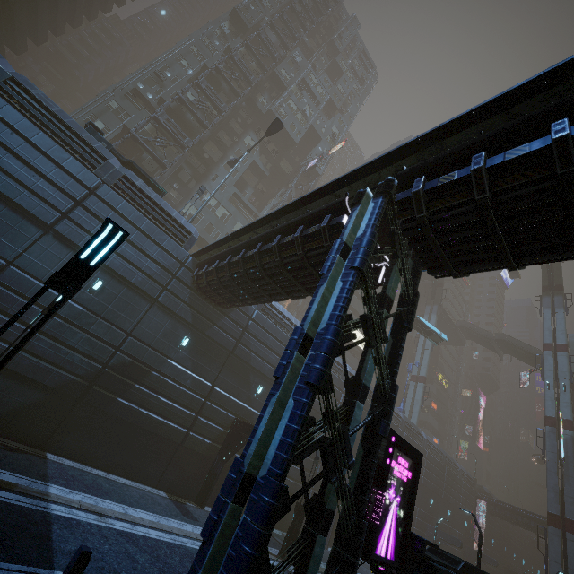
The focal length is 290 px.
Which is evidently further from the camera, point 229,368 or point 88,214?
point 229,368

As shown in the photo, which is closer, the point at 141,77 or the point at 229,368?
the point at 229,368

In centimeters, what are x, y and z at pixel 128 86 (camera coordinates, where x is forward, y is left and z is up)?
(3106, 1713, 2170)

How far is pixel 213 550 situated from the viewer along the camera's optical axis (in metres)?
4.74

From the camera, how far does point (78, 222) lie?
1466 cm

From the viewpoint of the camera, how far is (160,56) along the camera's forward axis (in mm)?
37094

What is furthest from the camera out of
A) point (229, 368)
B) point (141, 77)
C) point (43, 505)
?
point (141, 77)

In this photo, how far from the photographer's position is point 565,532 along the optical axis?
25812 millimetres

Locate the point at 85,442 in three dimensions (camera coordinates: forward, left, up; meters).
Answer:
(13.95, 9.78, -7.56)

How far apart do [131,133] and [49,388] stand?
24.9m

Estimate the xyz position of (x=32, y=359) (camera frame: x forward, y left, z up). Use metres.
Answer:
(12.92, 11.45, -3.25)

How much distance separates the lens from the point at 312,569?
600cm

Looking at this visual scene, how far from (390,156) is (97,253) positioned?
25.5ft

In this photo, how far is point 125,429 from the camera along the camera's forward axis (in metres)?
15.1

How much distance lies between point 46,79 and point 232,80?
1594 inches

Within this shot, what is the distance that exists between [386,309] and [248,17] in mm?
52538

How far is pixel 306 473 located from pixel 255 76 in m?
49.0

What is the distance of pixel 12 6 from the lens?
1151 inches

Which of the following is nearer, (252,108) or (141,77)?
(141,77)

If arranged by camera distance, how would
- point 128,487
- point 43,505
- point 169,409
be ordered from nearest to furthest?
point 43,505, point 128,487, point 169,409

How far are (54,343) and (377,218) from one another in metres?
15.2

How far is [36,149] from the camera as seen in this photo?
555 inches

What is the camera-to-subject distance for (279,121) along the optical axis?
23.8 meters
